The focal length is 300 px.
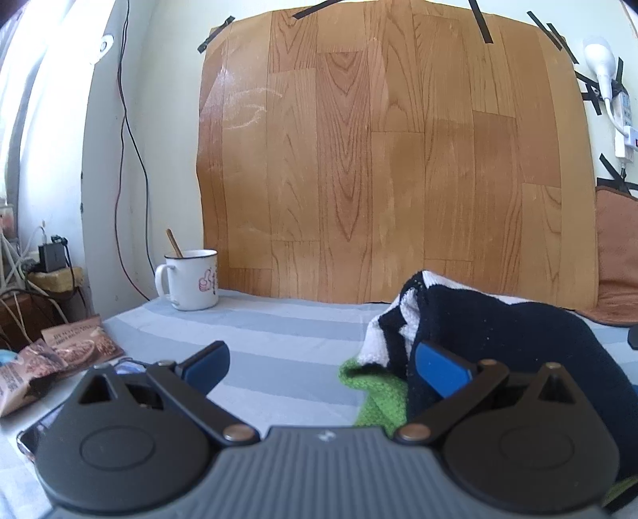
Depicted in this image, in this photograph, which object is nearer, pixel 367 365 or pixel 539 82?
pixel 367 365

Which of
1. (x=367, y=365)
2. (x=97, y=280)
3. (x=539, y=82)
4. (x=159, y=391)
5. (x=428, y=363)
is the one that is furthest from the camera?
(x=97, y=280)

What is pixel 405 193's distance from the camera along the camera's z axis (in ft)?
1.487

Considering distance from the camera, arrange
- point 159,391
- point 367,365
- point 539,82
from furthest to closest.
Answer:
point 539,82, point 367,365, point 159,391

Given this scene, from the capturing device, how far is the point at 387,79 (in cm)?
40.4

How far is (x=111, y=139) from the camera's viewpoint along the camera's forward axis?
0.446 metres

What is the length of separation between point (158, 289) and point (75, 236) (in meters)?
0.261

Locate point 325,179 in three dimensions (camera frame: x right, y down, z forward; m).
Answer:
(-0.001, -0.154, 0.469)

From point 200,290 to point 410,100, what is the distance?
1.461ft

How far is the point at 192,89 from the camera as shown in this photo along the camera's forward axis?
18.34 inches

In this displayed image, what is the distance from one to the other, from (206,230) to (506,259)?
0.544m

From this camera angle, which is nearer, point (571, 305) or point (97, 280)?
point (571, 305)

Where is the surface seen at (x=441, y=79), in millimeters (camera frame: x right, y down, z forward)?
(192, -323, 390)

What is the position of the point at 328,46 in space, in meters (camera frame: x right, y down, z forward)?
(0.005, -0.393, 0.405)

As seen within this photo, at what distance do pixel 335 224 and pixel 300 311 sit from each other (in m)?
0.156

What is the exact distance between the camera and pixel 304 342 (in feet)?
1.074

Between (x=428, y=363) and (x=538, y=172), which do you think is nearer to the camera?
(x=428, y=363)

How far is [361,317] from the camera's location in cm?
41.0

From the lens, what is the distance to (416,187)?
447mm

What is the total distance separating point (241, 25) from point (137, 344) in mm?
593

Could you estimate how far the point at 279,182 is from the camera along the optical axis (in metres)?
0.482

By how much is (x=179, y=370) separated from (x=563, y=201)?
0.580 meters

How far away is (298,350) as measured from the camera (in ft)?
1.006
